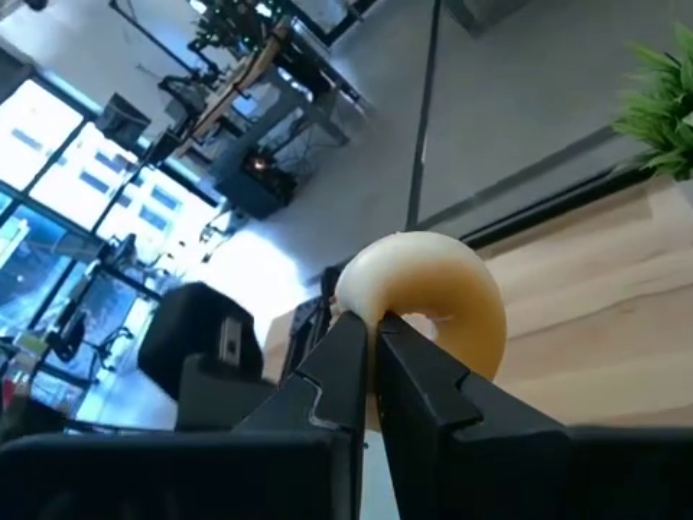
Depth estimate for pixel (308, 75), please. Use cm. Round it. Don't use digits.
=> Three hundred sixty-four centimetres.
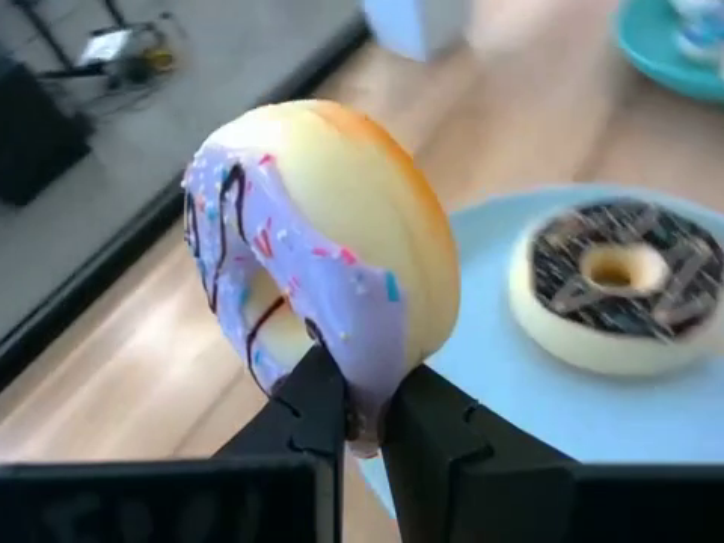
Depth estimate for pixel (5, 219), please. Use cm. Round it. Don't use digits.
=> Two hundred twelve centimetres.
